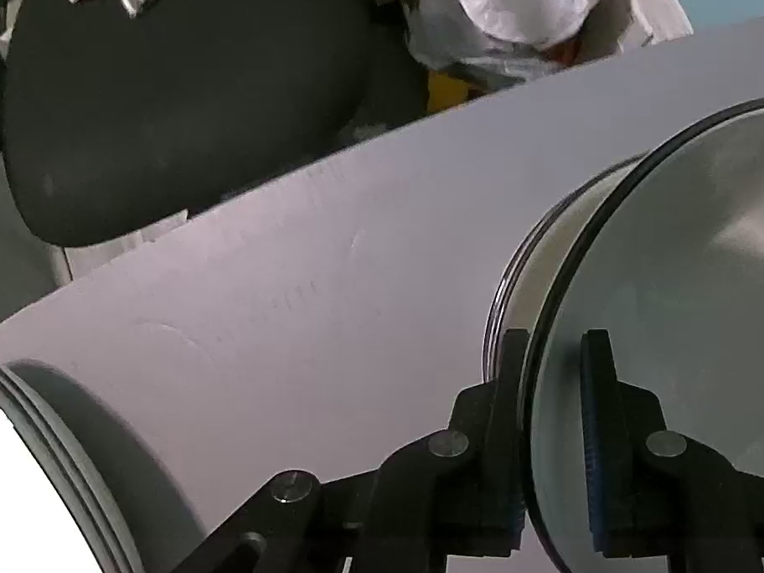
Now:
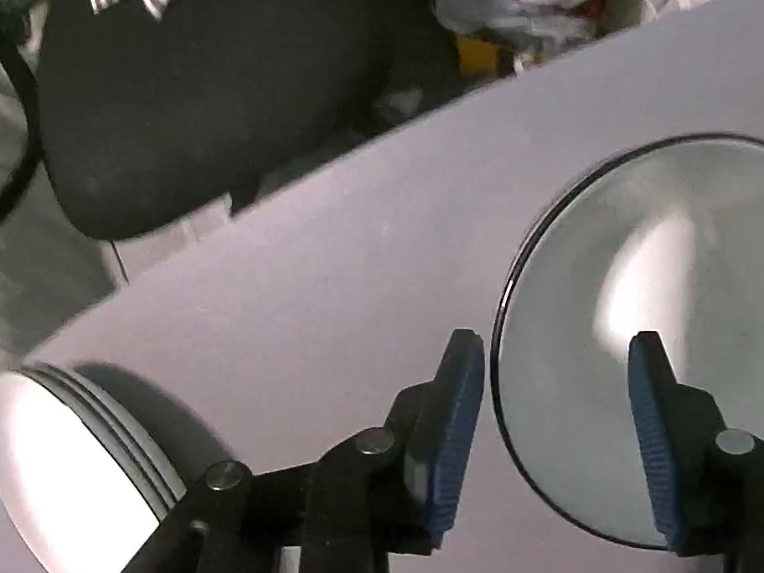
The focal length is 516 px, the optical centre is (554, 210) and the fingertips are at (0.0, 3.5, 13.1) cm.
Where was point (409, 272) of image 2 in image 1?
[382, 287]
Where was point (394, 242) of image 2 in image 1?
[369, 252]
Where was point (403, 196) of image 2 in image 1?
[380, 205]
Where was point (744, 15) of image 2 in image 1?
[737, 43]
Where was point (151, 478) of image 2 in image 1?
[82, 494]
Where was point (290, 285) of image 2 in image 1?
[252, 295]
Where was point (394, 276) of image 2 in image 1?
[365, 290]
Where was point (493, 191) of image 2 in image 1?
[477, 201]
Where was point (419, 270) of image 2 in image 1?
[393, 284]
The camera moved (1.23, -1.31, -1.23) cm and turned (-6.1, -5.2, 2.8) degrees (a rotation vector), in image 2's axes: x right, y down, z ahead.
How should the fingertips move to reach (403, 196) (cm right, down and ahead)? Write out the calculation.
Match in image 1: (380, 205)
Lens distortion: small
With the camera's turn undone = (380, 205) rotated by (6.1, 5.2, -2.8) degrees = (429, 158)
Disparity in y = 158 − 196 = -38 px
Pixels from centre = 158 − 210 = -52 px
Depth = (focal length × move down − pixels from centre × move ahead) / disparity = (516 × (-1.31) − (-52) × (-1.23)) / (-38) = (-675.96 − 63.96) / (-38) = -739.92 / (-38) = 19.5 cm
Right of the camera ≈ -5.9 cm
Down from the camera ≈ -0.6 cm
From the fingertips = (right, down, depth) − fingertips = (-5.9, -0.6, 19.5) − (0.0, 3.5, 13.1) = (-5.9, -4.1, 6.4) cm
Would closing now pinch that exact spot? no
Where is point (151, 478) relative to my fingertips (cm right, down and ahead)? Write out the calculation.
Match in image 1: (82, 494)
Lens distortion: too large to triangulate
Depth ≈ 14.8 cm
Right of the camera ≈ -17.4 cm
Down from the camera ≈ 11.6 cm
From the fingertips = (right, down, depth) − fingertips = (-17.4, 11.6, 14.8) − (0.0, 3.5, 13.1) = (-17.4, 8.1, 1.7) cm
Would closing now pinch that exact spot? no
